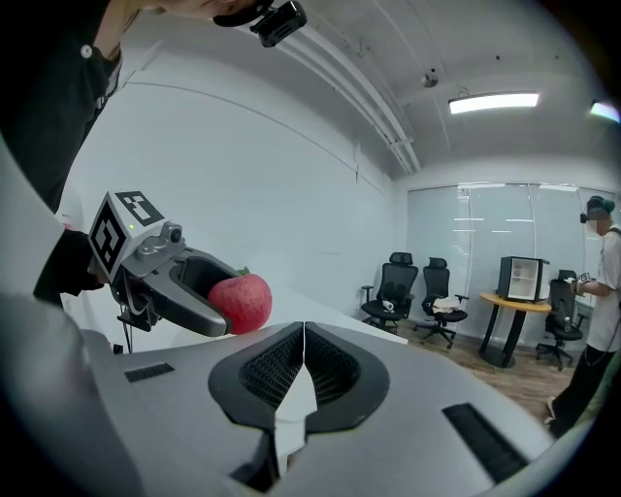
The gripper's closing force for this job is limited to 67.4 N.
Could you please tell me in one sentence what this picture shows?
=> It is a wide-angle view from a gripper in a bright room, with another gripper on the left holding a red apple.
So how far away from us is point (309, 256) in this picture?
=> 1.3 meters
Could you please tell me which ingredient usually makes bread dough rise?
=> Yeast.
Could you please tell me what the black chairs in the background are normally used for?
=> They are normally used for sitting on, often while working at a desk.
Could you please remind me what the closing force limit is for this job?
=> The closing force limit is 67.4 N.
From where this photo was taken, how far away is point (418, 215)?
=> 2.2 meters
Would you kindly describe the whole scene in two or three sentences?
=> In the foreground are the dark jaws of the gripper carrying the camera, and to the left a second gripper with black-and-white square markers holds a red fruit. Behind them is a white-walled room with black office chairs, a small table with a box-like item on it, and ceiling lights. A person in a white top and dark trousers stands at the right, and part of another person in dark clothing is visible at the left.
